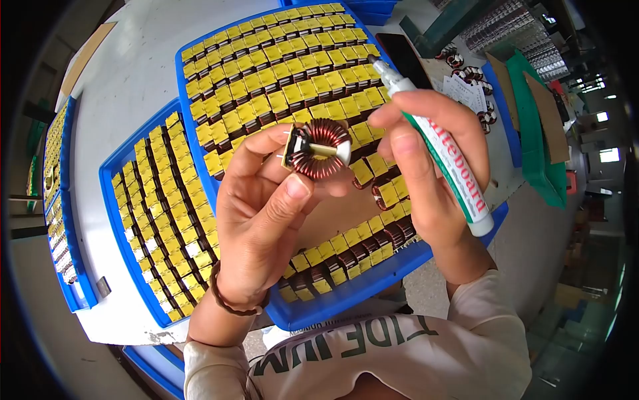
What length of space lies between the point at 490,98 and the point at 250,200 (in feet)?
2.083

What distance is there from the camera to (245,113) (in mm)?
203

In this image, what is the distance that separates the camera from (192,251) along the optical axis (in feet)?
0.764

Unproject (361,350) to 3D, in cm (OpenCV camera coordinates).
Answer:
(4.2, 17.4, 18.9)

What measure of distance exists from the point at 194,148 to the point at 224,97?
69 millimetres

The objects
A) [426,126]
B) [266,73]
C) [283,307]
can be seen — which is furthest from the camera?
[283,307]

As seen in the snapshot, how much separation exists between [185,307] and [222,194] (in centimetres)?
23.5

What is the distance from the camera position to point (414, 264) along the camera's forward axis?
0.785ft

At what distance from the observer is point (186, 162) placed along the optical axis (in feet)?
0.761

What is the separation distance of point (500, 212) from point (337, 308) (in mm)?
798

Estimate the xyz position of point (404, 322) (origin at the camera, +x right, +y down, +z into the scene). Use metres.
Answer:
(0.096, 0.147, 0.203)

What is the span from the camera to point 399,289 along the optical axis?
401mm

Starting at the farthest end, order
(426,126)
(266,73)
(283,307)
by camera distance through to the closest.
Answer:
(283,307), (266,73), (426,126)

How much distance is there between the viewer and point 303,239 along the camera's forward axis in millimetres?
238

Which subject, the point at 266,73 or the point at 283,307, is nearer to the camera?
the point at 266,73

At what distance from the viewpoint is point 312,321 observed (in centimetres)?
21.5

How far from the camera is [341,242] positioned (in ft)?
0.867

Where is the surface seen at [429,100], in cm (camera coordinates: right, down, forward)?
(4.7, -4.5, 7.7)

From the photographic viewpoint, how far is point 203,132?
19.5cm

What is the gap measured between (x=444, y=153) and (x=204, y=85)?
0.264m

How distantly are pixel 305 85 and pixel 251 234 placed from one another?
18.3 centimetres
